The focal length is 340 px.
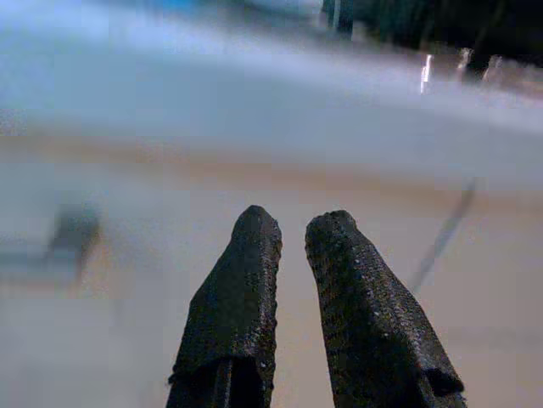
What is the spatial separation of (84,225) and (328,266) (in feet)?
0.430

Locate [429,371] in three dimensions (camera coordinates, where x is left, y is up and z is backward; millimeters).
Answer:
(-26, -28, -56)

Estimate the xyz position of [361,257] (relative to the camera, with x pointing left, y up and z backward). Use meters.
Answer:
(-0.020, -0.013, -0.074)

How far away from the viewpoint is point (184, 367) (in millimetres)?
59

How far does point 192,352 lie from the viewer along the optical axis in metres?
0.060

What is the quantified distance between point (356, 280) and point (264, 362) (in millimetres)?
24

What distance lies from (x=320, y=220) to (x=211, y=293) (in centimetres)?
4.2

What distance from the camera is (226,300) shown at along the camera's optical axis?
65 millimetres

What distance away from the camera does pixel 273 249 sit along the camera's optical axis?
0.278ft

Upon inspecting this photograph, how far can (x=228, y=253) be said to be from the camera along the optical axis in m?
0.079

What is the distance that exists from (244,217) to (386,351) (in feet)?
0.170

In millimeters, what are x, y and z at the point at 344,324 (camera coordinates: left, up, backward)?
(-16, -26, -71)

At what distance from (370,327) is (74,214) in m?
0.149

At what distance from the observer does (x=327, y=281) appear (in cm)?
8.3

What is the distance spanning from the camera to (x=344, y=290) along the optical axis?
0.073 meters

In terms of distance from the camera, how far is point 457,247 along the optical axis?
0.712 feet

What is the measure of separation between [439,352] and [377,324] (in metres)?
0.012

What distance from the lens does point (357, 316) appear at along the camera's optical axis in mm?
67
